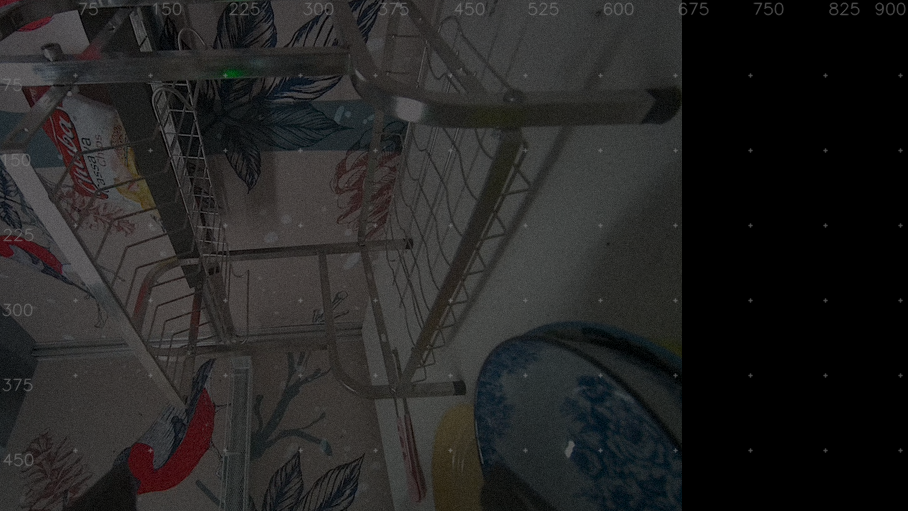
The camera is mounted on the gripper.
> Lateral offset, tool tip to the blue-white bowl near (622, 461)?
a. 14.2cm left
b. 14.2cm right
b. 14.2cm right
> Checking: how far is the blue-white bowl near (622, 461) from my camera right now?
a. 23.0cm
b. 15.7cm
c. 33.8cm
b. 15.7cm
